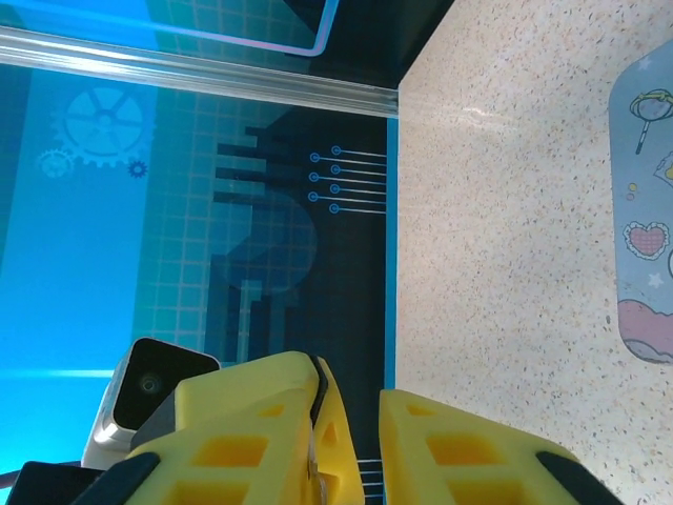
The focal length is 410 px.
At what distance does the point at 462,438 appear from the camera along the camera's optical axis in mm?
71

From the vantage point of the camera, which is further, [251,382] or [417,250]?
[417,250]

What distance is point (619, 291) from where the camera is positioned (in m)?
0.18

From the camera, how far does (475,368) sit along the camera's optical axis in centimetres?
41.8

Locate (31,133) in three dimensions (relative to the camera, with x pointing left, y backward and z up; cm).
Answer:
(48.7, -64.6, 19.6)

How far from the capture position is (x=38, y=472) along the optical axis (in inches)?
4.83

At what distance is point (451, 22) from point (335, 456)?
0.57 m

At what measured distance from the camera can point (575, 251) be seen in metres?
0.30

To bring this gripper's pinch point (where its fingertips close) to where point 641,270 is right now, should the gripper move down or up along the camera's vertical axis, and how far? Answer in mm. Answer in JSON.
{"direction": "up", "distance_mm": 29}

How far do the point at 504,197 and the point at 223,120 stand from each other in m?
0.52

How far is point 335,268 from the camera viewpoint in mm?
725

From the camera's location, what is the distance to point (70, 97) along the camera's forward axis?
2.187 feet

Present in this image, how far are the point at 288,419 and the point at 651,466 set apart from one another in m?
0.26

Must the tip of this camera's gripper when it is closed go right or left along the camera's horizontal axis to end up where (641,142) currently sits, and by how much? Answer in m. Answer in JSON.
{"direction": "right", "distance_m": 0.127}

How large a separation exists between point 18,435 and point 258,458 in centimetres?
71.2

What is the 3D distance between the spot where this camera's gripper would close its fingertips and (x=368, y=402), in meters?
0.65

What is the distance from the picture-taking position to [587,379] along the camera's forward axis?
282mm

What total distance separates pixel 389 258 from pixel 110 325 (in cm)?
46.2

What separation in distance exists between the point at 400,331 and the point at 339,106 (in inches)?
16.46

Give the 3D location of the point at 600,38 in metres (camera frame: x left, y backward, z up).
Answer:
(-0.187, -0.290, 0.155)

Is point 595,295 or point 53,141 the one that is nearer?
point 595,295

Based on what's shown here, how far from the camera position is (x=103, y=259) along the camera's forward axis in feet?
2.11

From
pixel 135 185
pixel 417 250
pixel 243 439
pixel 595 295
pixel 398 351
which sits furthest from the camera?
pixel 135 185

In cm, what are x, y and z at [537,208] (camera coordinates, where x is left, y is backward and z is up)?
(-16.8, -34.4, 4.0)

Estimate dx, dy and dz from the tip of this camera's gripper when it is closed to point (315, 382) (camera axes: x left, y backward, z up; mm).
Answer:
(7, -10, 3)

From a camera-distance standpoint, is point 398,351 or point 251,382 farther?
point 398,351

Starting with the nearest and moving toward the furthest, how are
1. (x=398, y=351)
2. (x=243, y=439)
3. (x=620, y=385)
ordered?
1. (x=243, y=439)
2. (x=620, y=385)
3. (x=398, y=351)
